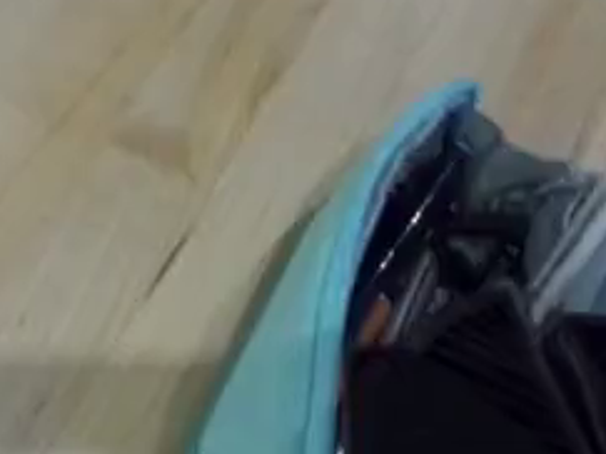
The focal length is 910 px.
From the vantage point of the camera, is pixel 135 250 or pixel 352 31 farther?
pixel 352 31

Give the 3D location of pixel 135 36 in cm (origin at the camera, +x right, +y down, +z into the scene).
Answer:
(-7.0, -8.0, 38.5)

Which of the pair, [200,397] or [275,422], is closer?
[275,422]

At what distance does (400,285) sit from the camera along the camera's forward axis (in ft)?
1.122

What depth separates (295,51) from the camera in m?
0.400

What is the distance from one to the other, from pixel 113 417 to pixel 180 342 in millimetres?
37

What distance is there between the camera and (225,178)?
1.228 ft

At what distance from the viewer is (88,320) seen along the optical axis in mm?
344

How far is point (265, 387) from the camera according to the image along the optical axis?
0.277 metres

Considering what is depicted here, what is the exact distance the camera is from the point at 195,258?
0.361 metres

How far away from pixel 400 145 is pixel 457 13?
0.522 ft

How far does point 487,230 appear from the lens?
36.3cm

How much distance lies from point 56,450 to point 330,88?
0.613ft

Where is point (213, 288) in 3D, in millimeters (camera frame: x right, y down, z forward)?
(-35, 24, 359)

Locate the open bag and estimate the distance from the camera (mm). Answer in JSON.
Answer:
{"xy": [273, 410], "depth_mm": 266}

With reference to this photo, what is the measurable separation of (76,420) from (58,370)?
19mm

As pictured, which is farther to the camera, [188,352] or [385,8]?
[385,8]

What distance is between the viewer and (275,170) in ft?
1.247
